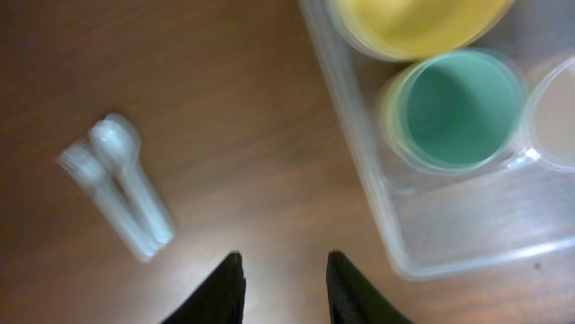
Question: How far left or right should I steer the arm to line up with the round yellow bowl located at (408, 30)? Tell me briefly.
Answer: Approximately 10.1 cm to the right.

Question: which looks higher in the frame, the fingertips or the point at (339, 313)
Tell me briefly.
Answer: In the frame, the fingertips appear higher than the point at (339, 313).

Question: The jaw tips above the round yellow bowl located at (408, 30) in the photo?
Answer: No.

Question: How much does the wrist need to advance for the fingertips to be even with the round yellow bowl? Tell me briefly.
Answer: 19.6 cm ahead.

